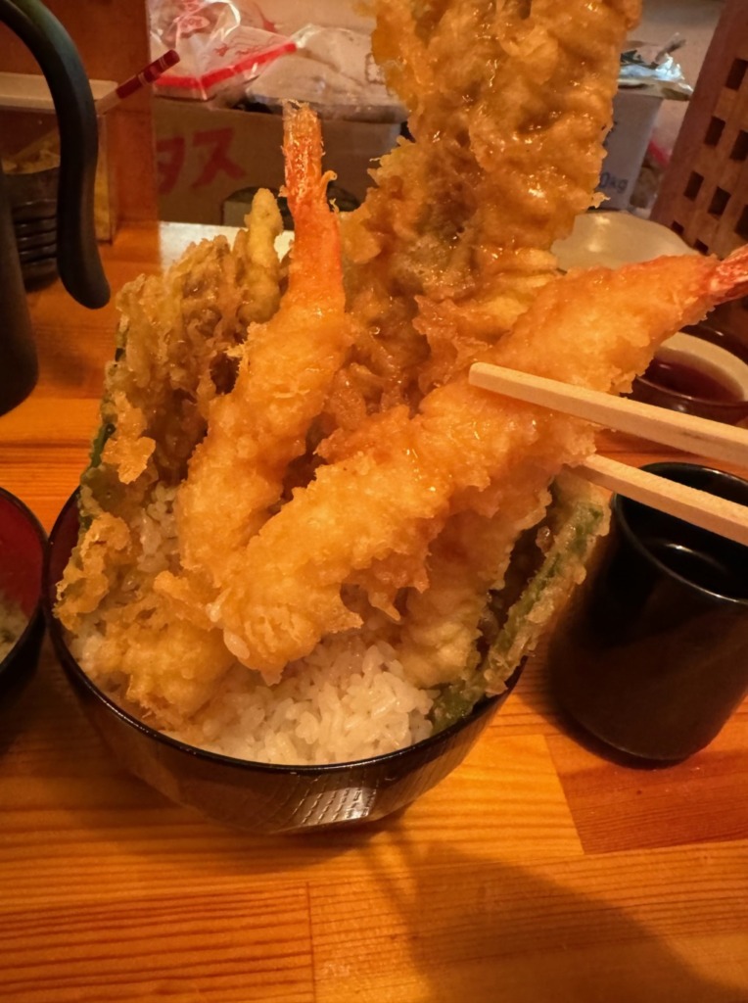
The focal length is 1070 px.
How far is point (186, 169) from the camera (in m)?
0.85
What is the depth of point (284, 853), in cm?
31.3
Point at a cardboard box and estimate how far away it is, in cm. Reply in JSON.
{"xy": [246, 158], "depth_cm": 84.2}
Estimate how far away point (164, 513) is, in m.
0.32
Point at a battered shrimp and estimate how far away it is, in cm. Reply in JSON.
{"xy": [272, 380], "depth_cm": 28.7}
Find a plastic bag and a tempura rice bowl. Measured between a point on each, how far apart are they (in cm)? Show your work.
Plastic bag: at (329, 76), depth ~ 86.0 cm
Tempura rice bowl: at (246, 777), depth ~ 27.1 cm
Offset across the image ~ 41.1 cm
Depth offset = 86.0 - 27.1 = 58.9 cm
Distance = sqrt(offset across the image**2 + depth offset**2) = sqrt(41.1**2 + 58.9**2) = 71.8 cm
